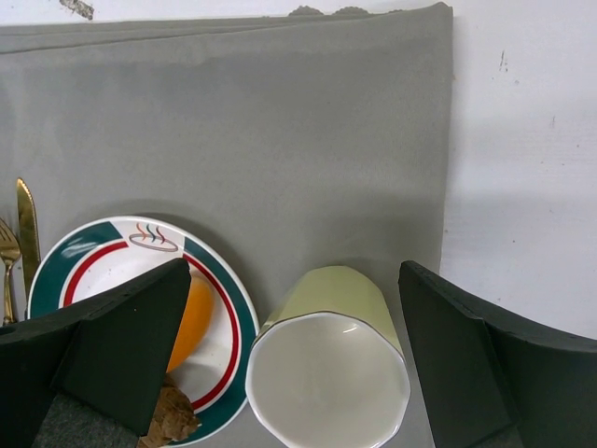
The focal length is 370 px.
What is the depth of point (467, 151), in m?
0.26
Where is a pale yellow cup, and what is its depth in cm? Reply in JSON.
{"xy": [328, 385], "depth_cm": 22.3}
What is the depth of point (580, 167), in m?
0.26
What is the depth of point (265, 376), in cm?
19.4
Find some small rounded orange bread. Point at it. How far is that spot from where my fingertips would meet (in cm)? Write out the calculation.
Where the fingertips would meet: at (292, 268), depth ~ 14.9 cm
Small rounded orange bread: at (196, 321), depth ~ 27.3 cm
Forward = object depth - fingertip depth = 27.3 - 14.9 = 12.4 cm
Right of the fingertips ~ -7.7 cm
Down from the fingertips ~ 5.6 cm
Total distance = sqrt(forward**2 + right**2 + down**2) = sqrt(12.4**2 + (-7.7)**2 + 5.6**2) = 15.6 cm
